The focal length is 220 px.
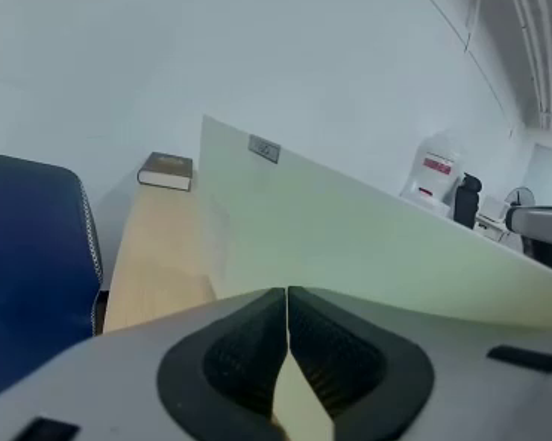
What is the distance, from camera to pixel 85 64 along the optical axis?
19.61 inches

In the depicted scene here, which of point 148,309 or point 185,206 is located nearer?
point 148,309

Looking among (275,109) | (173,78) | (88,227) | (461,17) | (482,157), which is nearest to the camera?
(88,227)

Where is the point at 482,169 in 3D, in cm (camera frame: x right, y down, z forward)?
(266.0, -53.3, 221.4)

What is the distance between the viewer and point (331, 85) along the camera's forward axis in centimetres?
89.9

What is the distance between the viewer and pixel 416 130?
1302mm

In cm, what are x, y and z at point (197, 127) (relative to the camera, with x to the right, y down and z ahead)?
(-30.2, -34.5, 77.5)

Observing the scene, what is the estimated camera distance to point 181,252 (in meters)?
0.43

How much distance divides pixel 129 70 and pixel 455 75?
2141mm

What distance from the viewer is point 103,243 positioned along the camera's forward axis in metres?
0.84

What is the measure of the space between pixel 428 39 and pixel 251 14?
121.8 cm

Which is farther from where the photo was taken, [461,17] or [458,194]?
[458,194]

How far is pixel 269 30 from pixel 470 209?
2.44 m

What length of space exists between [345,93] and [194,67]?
71.0 cm

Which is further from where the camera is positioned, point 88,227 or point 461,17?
point 461,17

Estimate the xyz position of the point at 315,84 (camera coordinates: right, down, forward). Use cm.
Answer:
(17.8, -60.2, 86.7)

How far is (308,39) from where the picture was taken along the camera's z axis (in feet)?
2.44

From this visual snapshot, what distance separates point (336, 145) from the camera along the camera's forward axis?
1.08 metres

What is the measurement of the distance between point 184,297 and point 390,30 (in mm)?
1452

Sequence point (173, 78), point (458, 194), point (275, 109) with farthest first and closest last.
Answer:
point (458, 194), point (275, 109), point (173, 78)

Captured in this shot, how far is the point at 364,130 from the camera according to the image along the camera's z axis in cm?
111.2

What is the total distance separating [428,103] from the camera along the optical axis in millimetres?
1234

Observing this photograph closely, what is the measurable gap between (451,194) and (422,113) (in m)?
1.14
